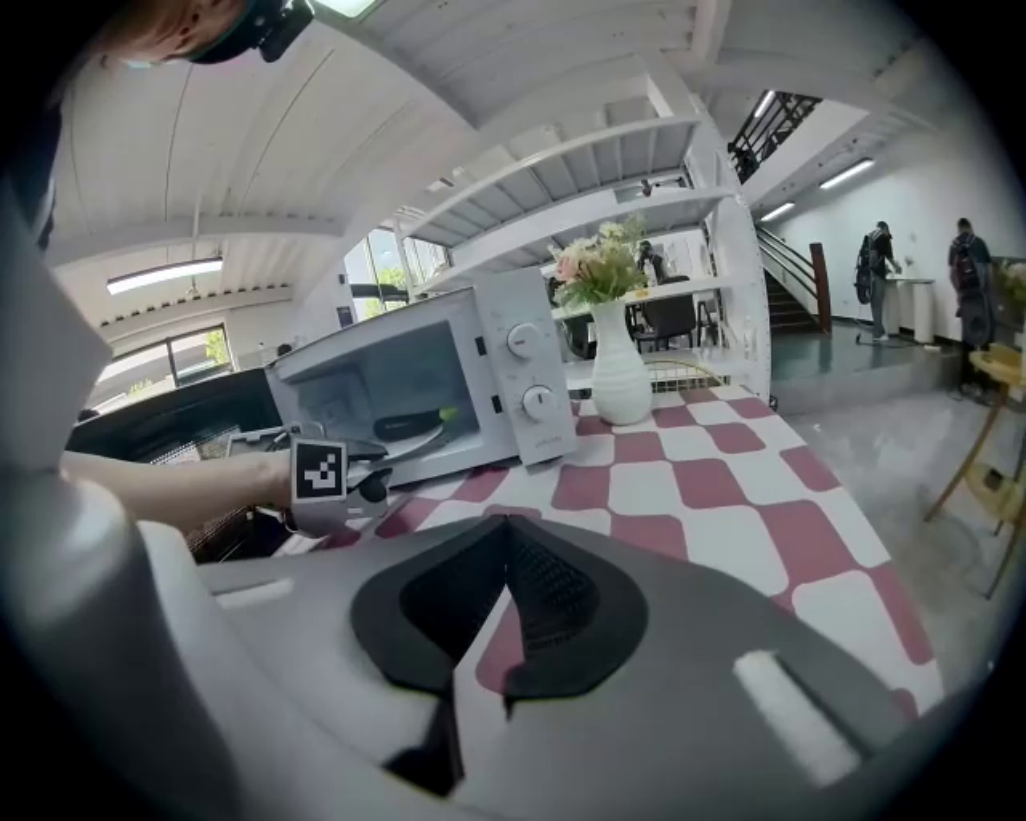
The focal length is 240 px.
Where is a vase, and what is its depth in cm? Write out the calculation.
Position in the image: (621, 388)
Opposite edges: (594, 363), (643, 362)
Size in pixels = √((643 − 594)² + (363 − 362)²) = 49 px
Real size ≈ 7.8 cm
Depth = focal length × real size / size in pixels = 240 × 7.8 / 49 = 38.2 cm
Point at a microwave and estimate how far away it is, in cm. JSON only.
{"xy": [472, 358], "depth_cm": 30.4}
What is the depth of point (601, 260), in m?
0.303
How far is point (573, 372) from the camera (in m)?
1.487
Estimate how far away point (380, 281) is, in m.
4.141
